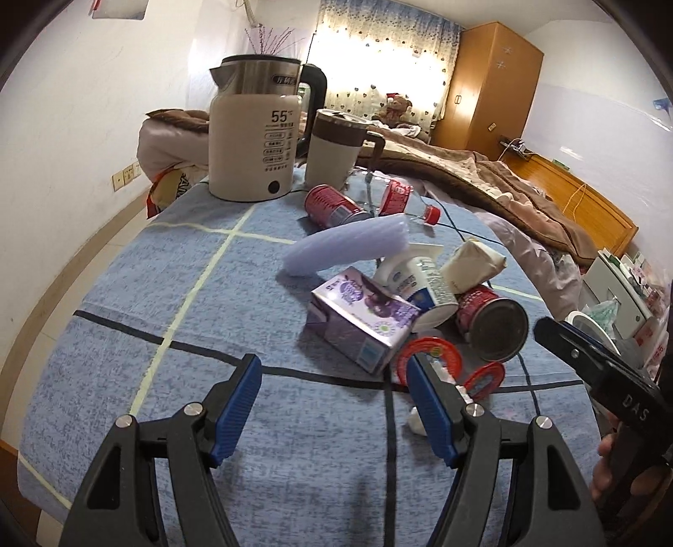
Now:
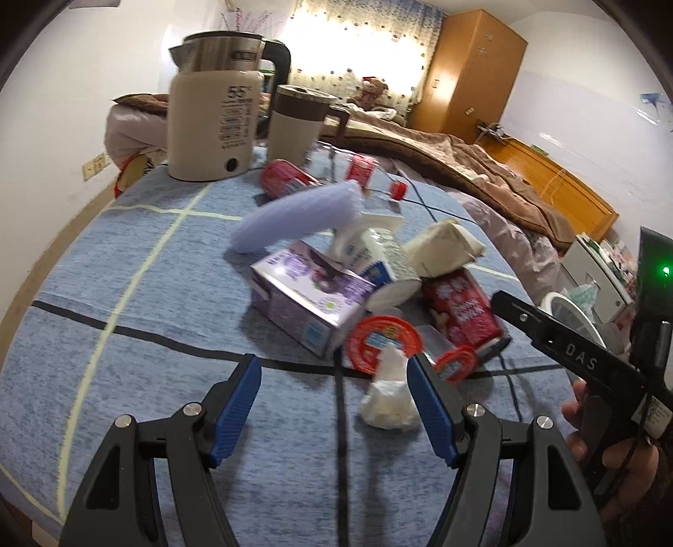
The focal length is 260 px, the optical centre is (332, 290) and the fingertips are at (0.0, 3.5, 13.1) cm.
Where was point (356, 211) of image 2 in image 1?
[405, 243]
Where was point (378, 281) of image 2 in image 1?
[423, 306]
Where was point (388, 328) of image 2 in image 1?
[434, 349]
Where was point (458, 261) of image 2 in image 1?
[482, 275]
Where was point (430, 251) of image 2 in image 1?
[458, 269]
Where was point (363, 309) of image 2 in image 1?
[409, 331]
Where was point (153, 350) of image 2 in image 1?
[214, 366]
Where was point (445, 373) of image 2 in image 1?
[476, 388]
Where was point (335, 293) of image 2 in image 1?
[388, 317]
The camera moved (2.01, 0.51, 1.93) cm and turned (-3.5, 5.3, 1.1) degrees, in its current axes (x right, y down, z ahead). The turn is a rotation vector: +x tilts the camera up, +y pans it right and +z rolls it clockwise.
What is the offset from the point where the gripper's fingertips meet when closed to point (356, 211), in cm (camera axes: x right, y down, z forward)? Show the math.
In image 1: (405, 243)
Lens distortion: too large to triangulate
Estimated depth ~ 16.7 cm
Right of the camera = (x - centre x) * depth / focal length = (356 - 332) * 16.7 / 260 = 1.5 cm
Down from the camera = (y - centre y) * depth / focal length = (211 - 290) * 16.7 / 260 = -5.1 cm
Offset = (right, down, depth) - fingertips = (1.5, -5.1, 16.7) - (0.0, 3.5, 13.1) = (1.5, -8.6, 3.6) cm
Would closing now pinch that exact spot? no
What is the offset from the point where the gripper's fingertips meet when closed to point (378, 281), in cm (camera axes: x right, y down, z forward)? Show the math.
In image 1: (423, 306)
Lens distortion: too large to triangulate
Estimated depth ~ 17.7 cm
Right of the camera = (x - centre x) * depth / focal length = (378 - 332) * 17.7 / 260 = 3.1 cm
Down from the camera = (y - centre y) * depth / focal length = (281 - 290) * 17.7 / 260 = -0.6 cm
Offset = (right, down, depth) - fingertips = (3.1, -0.6, 17.7) - (0.0, 3.5, 13.1) = (3.1, -4.1, 4.6) cm
Would closing now pinch that exact spot? no
